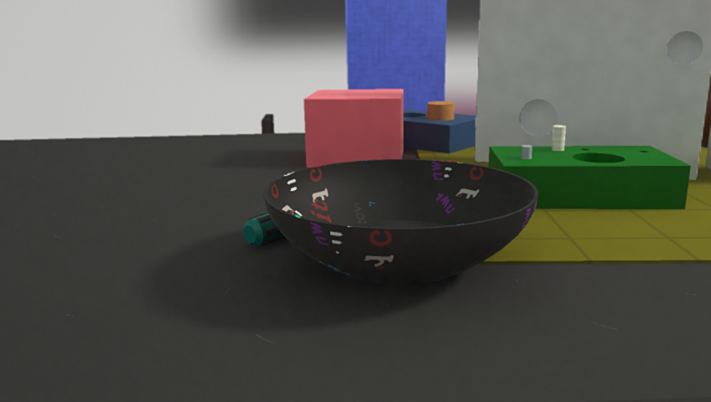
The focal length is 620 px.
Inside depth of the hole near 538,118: 0.4 centimetres
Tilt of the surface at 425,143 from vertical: 0°
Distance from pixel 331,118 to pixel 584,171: 24.0 centimetres
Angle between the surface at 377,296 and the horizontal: 0°
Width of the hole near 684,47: 2.6 centimetres
